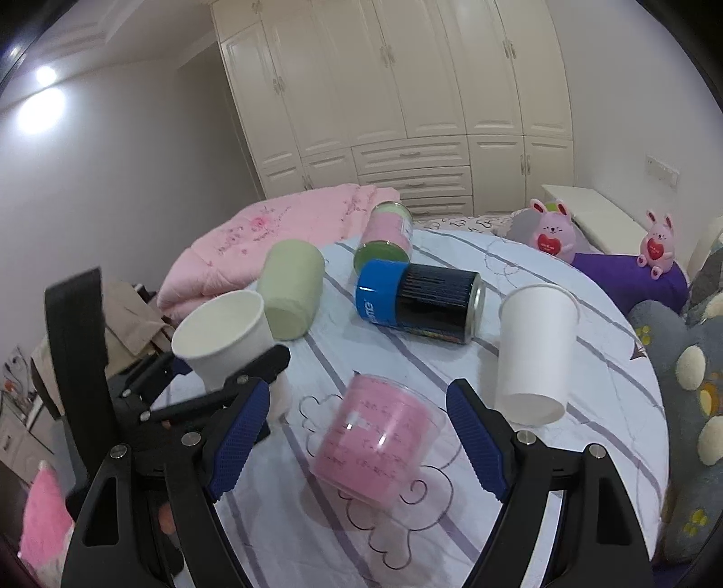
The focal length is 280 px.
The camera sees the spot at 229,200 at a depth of 2.89m.
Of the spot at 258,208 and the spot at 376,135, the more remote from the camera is the spot at 376,135.
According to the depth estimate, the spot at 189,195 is 2.31m from the camera.
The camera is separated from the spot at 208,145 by 2.43m.
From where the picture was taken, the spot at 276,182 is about 1.97m away.
